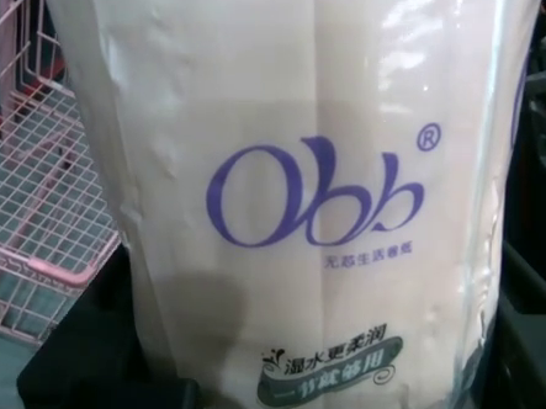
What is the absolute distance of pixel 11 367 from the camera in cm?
106.1

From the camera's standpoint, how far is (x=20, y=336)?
107.1 cm

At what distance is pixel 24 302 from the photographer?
110.4 centimetres

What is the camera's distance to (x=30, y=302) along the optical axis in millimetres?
1111

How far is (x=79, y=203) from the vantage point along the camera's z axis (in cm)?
130.0

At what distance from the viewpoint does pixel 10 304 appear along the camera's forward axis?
3.503ft
